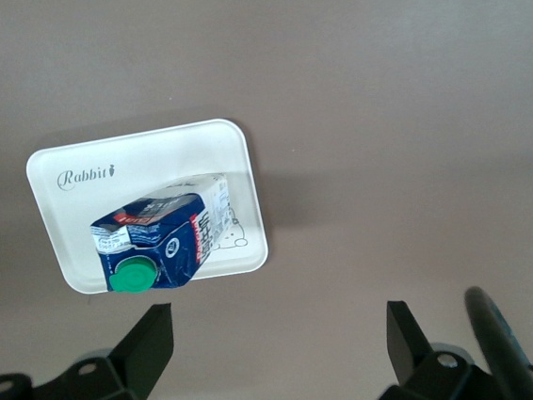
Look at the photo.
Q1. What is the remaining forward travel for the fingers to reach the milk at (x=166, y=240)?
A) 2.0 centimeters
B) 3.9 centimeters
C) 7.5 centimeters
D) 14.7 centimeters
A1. D)

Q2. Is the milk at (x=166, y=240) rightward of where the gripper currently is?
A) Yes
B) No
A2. B)

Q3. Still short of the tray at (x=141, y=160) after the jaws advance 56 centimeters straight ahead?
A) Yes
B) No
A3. B)

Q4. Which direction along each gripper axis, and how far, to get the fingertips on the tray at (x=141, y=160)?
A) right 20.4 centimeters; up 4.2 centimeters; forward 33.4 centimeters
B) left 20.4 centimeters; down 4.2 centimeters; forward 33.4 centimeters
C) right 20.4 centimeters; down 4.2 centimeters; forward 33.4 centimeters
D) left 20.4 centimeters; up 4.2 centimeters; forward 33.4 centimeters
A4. D)

